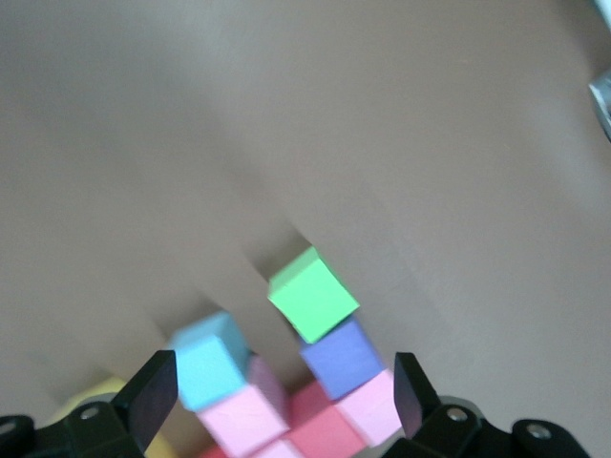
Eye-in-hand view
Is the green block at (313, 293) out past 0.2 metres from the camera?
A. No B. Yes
B

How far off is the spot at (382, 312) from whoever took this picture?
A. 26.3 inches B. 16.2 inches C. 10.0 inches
B

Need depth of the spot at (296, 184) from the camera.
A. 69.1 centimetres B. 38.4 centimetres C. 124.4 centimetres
B

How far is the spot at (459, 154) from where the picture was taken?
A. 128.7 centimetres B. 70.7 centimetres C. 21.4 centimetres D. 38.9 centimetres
D

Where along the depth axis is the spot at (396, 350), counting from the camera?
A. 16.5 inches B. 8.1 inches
A

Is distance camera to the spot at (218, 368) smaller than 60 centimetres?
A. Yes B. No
A

